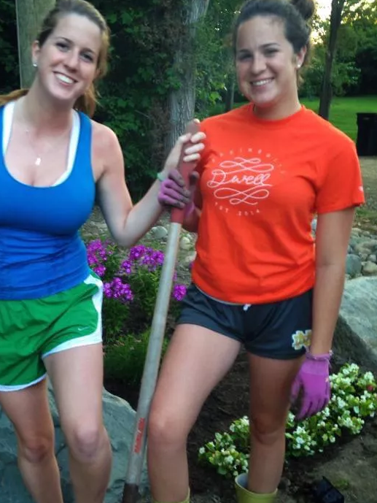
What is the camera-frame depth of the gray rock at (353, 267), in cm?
619.9
